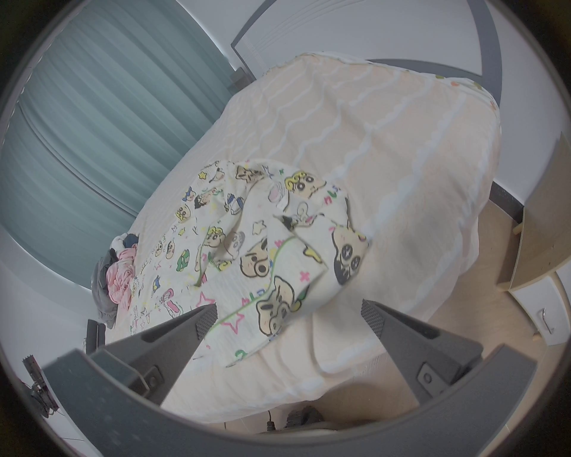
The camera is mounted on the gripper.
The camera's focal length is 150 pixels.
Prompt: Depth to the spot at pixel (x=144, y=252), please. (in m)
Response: Approximately 0.451 m.

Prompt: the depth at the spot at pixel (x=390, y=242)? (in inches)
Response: It's 4.7 in away.

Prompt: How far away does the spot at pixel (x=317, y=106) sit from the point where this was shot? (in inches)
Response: Close to 10.0 in.

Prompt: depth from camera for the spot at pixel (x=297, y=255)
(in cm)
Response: The depth is 12.5 cm.

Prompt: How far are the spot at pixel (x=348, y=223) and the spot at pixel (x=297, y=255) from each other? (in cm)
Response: Approximately 5.9 cm.

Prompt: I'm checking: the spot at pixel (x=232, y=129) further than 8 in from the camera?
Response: Yes

